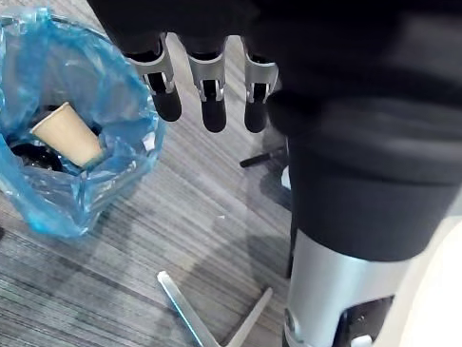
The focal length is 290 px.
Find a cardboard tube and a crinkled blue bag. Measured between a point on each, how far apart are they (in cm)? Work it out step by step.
Cardboard tube: at (63, 129), depth ≈ 45.2 cm
Crinkled blue bag: at (28, 60), depth ≈ 42.1 cm
Difference in the image plane ≈ 10.2 cm
Depth difference = 45.2 - 42.1 = 3.1 cm
Distance = sqrt(difference in the image plane^2 + depth difference^2) = sqrt(10.2^2 + 3.1^2) = 10.7 cm
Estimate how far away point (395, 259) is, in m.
0.07
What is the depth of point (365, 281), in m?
0.07
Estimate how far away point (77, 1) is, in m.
0.65
